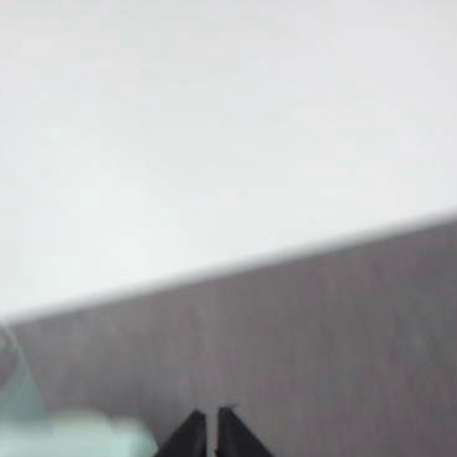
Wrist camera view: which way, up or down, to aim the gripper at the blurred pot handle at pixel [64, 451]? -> Down.
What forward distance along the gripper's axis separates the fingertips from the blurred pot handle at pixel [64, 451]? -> 10.8 cm.
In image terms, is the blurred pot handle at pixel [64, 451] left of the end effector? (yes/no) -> Yes.
